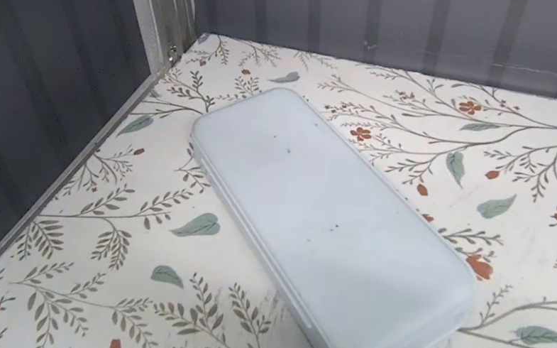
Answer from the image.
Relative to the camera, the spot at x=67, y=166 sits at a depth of 42.4 centimetres.
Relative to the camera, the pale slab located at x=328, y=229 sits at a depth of 27.3 centimetres.
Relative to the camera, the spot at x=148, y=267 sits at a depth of 29.3 centimetres.
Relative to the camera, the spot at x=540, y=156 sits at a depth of 35.0 centimetres.
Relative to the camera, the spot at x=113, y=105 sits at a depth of 46.7 centimetres.
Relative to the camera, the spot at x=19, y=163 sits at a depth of 37.2 centimetres.
